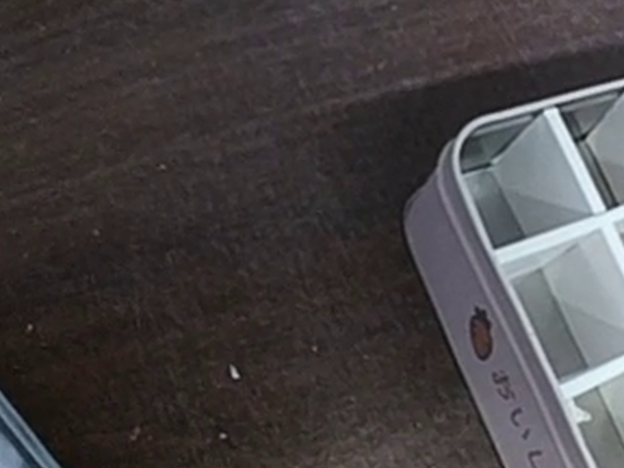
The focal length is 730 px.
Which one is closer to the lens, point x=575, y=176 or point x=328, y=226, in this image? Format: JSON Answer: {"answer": "point x=575, y=176"}
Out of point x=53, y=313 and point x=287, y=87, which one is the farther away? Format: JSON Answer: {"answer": "point x=287, y=87"}
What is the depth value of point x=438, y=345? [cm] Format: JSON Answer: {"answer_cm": 25.7}
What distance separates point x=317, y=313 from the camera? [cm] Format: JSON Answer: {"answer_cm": 25.5}
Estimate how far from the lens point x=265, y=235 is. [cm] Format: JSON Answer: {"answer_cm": 26.2}
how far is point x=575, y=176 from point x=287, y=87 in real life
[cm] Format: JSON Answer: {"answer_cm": 11.7}
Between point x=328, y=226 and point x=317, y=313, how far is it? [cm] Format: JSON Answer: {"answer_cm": 3.3}
